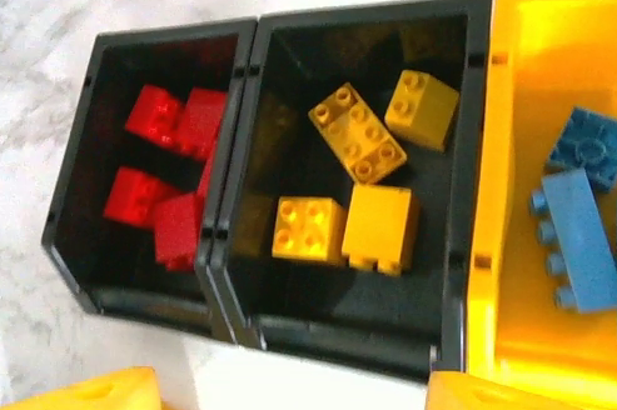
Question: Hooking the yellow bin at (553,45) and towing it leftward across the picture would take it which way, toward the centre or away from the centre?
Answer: toward the centre

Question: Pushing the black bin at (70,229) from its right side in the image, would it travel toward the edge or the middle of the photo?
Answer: the edge

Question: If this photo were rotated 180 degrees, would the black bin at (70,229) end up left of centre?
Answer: no

